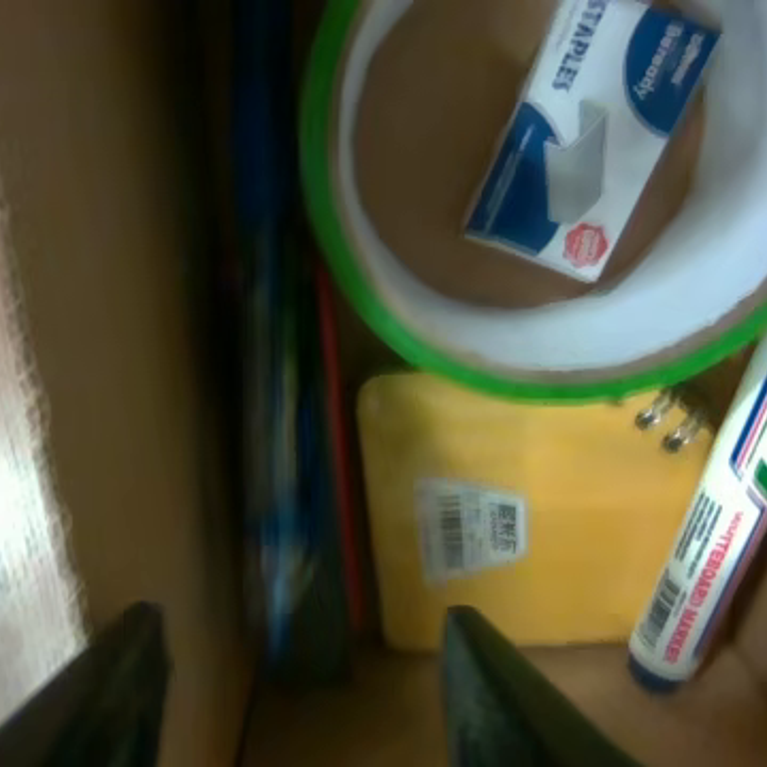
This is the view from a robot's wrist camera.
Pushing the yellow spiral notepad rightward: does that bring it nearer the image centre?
no
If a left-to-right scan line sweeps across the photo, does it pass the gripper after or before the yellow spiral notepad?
before
